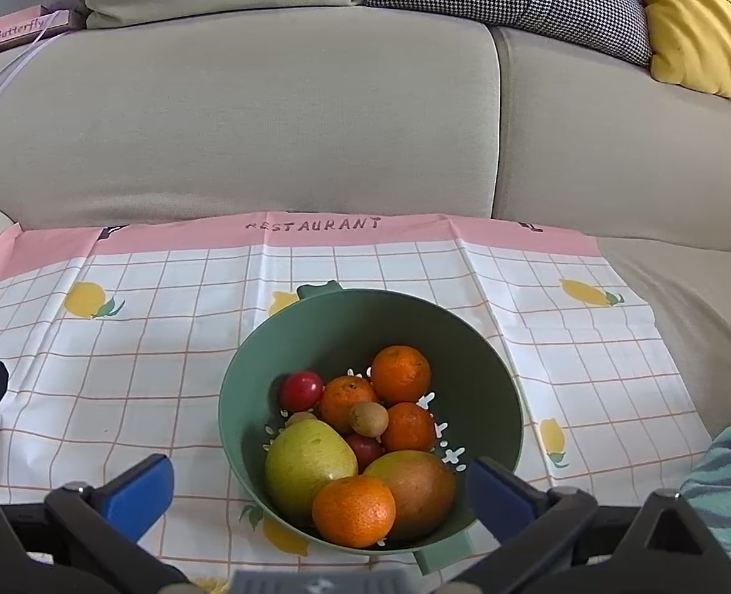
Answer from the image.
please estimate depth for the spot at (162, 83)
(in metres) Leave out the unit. 0.555
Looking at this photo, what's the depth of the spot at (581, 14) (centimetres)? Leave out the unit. 57.9
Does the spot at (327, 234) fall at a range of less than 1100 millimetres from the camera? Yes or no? yes
